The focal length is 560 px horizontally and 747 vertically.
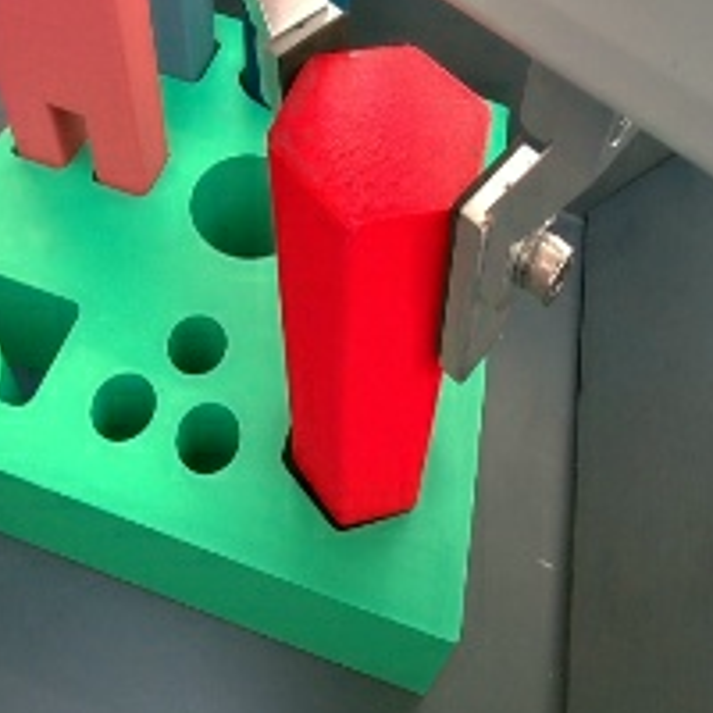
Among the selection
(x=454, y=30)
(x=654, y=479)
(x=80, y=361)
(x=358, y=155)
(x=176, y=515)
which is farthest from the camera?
(x=454, y=30)

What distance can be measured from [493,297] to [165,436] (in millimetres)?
124

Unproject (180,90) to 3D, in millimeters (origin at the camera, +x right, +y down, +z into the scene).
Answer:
(-90, -101, 284)

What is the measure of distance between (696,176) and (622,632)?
0.645ft

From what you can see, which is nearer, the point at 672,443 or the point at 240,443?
the point at 240,443

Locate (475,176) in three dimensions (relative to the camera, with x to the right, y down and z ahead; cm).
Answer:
(2.5, -2.8, 11.7)

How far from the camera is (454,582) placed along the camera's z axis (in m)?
0.18

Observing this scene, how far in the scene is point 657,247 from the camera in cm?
29.2

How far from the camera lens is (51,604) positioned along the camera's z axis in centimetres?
20.9

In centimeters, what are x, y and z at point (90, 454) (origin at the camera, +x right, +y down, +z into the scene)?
(-8.9, 2.5, 18.6)

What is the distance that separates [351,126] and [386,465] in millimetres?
78

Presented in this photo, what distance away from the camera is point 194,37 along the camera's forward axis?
10.96 inches

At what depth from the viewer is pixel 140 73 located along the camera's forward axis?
22.2cm

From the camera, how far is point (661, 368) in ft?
0.83

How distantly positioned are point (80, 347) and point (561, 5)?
0.19 meters

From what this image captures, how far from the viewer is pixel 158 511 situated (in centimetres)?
17.9

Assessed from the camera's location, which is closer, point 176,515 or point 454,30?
point 176,515

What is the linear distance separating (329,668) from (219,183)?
0.17 meters

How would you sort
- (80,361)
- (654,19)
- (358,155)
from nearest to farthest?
(654,19)
(358,155)
(80,361)

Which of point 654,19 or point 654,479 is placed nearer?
point 654,19

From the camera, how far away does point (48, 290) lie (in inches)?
8.49

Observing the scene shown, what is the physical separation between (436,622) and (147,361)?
12.3cm

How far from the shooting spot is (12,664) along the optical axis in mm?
198
